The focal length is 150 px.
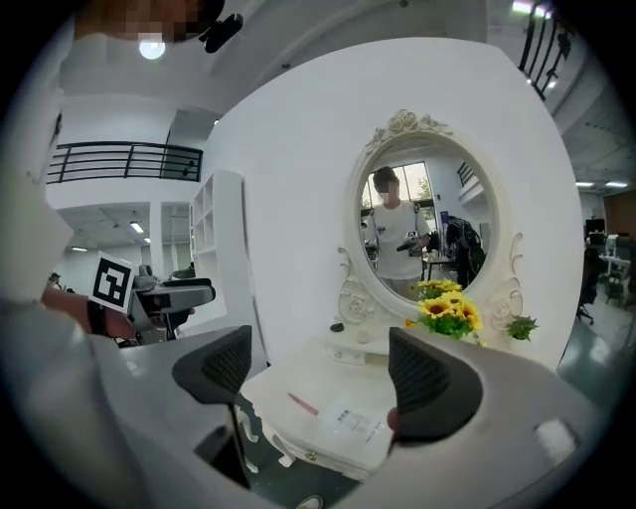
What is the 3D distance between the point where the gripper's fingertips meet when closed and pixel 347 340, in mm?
449

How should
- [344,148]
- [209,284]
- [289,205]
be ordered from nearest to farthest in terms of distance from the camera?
[209,284] → [344,148] → [289,205]

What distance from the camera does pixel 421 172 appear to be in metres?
0.388

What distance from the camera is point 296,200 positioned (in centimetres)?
77.6

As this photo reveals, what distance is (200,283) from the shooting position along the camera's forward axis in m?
0.225

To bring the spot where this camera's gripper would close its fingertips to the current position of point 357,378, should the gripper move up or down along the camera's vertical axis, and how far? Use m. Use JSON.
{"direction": "down", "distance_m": 0.339}

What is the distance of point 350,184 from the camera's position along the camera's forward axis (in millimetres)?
506

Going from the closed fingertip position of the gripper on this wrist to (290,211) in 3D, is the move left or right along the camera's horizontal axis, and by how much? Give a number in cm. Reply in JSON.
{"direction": "left", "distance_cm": 14.1}

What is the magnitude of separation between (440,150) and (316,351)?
0.856 metres

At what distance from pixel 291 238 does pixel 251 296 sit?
28.04 inches

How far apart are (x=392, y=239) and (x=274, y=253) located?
72.4cm

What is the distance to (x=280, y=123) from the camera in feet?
2.608

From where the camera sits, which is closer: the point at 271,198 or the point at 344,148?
the point at 344,148

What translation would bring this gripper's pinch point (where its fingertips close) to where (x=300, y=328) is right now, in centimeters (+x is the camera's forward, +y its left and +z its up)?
(78.3, 9.7, -41.8)

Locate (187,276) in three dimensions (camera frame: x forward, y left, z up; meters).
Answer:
(1.801, 1.920, -0.334)

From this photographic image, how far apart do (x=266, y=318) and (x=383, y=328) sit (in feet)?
3.107

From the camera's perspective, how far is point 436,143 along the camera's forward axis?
0.339 metres

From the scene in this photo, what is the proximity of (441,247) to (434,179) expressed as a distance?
21.2cm

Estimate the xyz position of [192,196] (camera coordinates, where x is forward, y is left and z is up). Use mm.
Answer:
(2413, 2531, 1179)

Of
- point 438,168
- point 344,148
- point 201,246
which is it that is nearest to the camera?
point 438,168

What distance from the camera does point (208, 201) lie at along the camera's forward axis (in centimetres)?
113.1

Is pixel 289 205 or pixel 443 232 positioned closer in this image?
pixel 443 232

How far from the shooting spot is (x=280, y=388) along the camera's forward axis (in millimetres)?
367

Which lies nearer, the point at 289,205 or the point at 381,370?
the point at 381,370

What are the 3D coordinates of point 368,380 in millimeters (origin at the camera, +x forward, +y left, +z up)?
(369, -158, -389)

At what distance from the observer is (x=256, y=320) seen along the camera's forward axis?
4.004 ft

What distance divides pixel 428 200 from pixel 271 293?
3.416ft
